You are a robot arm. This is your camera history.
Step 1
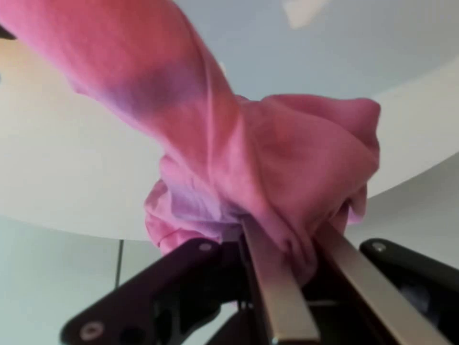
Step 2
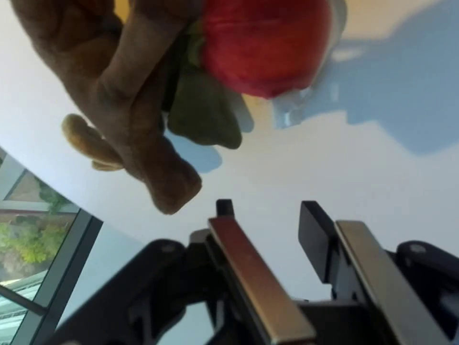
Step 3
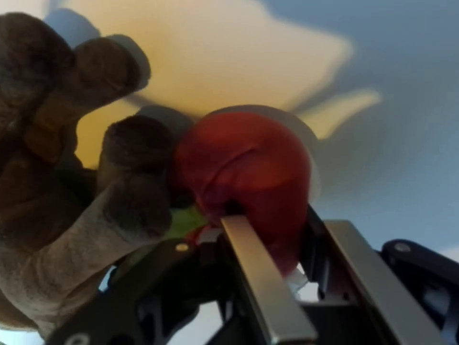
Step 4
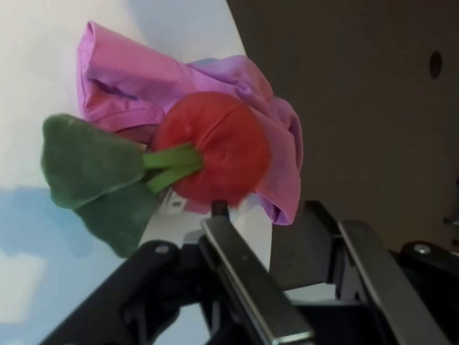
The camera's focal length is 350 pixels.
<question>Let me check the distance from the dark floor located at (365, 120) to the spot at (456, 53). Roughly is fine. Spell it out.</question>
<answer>One hundred eight centimetres.</answer>
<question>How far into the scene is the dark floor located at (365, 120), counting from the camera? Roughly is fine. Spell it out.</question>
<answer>Two hundred eleven centimetres.</answer>
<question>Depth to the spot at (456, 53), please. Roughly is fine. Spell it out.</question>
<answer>Two hundred sixty centimetres.</answer>
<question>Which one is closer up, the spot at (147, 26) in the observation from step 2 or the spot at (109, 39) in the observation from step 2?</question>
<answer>The spot at (147, 26) in the observation from step 2.</answer>
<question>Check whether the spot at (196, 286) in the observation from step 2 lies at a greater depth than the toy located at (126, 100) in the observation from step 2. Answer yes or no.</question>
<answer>No.</answer>
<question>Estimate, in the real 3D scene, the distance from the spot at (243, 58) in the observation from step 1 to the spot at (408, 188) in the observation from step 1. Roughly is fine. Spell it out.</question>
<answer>Forty-nine centimetres.</answer>
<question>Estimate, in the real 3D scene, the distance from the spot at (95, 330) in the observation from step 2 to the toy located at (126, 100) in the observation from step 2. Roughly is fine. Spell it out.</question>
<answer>Seventeen centimetres.</answer>
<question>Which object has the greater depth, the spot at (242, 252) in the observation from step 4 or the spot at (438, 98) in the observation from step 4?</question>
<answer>The spot at (438, 98) in the observation from step 4.</answer>
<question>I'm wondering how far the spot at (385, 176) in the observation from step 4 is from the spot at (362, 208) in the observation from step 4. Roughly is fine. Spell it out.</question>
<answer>Twenty-seven centimetres.</answer>
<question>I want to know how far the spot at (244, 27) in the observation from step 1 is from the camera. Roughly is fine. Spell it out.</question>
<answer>Thirty-four centimetres.</answer>
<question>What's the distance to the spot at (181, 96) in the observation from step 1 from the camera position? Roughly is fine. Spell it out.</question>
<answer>Twelve centimetres.</answer>
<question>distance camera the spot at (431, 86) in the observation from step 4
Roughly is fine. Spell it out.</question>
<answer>Two hundred forty-nine centimetres.</answer>
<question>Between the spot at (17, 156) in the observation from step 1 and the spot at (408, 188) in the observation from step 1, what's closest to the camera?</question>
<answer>The spot at (17, 156) in the observation from step 1.</answer>
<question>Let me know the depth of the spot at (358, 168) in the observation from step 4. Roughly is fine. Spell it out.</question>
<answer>Two hundred seventeen centimetres.</answer>
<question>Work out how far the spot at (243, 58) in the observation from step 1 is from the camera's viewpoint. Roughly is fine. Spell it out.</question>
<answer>Thirty-seven centimetres.</answer>
